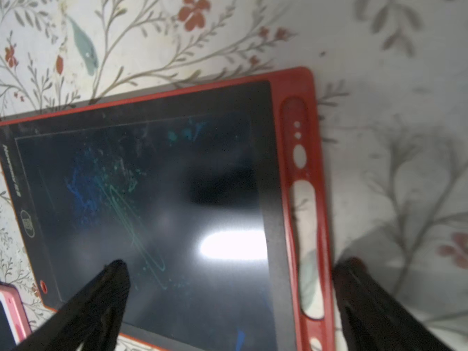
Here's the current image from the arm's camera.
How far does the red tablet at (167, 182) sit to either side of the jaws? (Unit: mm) Best guess: 35 mm to the left.
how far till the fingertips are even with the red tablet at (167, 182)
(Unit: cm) Roughly 3.4 cm.
